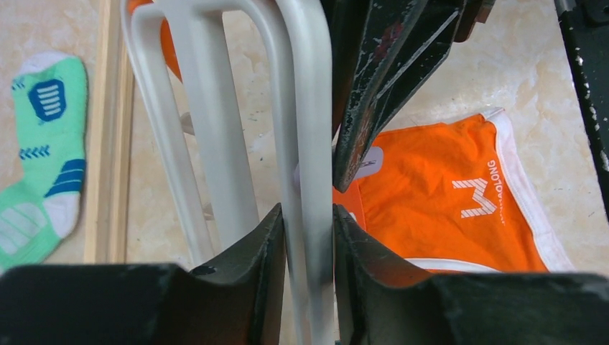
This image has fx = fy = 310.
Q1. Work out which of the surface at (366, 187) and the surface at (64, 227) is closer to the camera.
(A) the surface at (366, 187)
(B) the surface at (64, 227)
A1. A

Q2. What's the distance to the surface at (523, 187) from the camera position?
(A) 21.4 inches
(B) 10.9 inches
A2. B

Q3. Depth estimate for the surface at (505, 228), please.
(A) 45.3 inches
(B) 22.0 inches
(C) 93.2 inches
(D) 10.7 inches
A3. D

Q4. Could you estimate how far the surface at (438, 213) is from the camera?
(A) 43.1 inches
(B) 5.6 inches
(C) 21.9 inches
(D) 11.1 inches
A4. D

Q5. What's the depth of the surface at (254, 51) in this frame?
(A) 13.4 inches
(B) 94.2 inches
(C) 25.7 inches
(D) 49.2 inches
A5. A

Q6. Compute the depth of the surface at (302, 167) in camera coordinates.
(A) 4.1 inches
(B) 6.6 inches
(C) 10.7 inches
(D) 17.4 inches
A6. A

